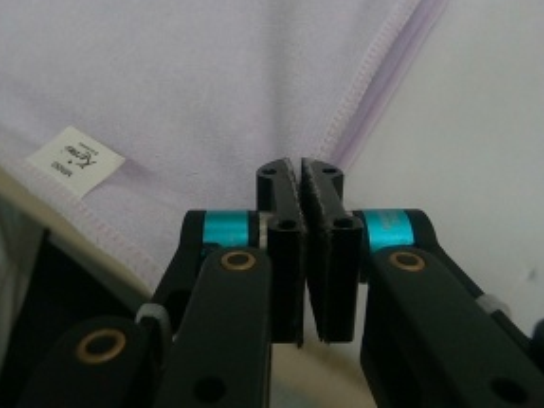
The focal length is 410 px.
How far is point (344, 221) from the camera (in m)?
0.080
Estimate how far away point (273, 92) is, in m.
0.165
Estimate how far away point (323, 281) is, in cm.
8.2
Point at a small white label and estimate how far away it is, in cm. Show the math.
Location: (76, 162)
Edge pixels: (59, 183), (92, 136)
Size in pixels = sqrt((92 - 59)^2 + (183 - 136)^2) = 57 px
True size ≈ 2.4 cm
Distance from the camera = focal length * true size / size in pixels = 410 * 2.4 / 57 = 17.3 cm
